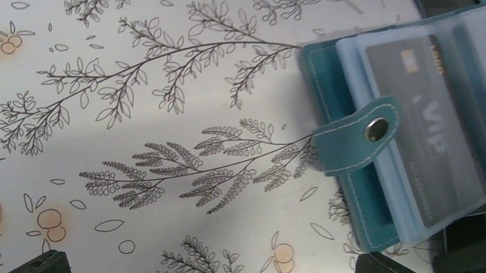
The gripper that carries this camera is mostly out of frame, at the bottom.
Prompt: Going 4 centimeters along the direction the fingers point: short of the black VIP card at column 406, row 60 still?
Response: Yes

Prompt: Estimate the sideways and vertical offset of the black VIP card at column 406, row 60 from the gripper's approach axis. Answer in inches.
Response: You'd move 3.6 inches right and 1.9 inches up.

